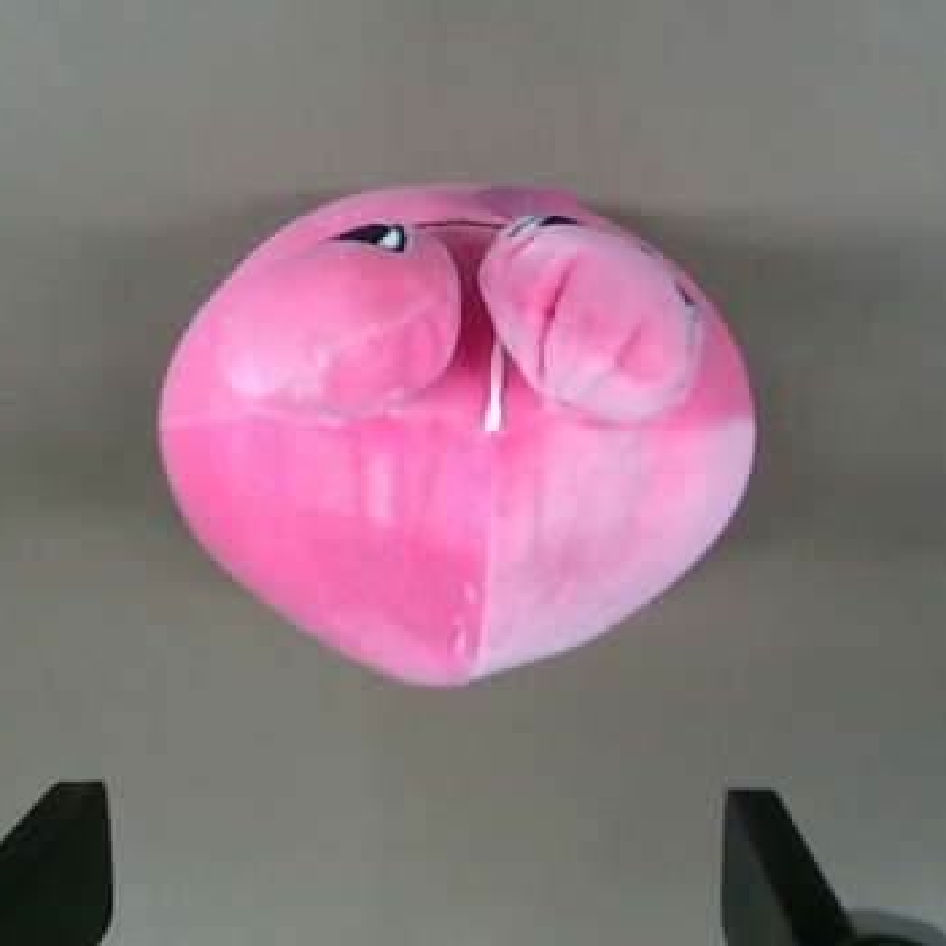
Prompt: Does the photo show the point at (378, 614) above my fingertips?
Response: yes

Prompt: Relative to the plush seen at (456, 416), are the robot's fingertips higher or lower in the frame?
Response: lower

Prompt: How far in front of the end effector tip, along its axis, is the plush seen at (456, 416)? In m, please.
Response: 0.104

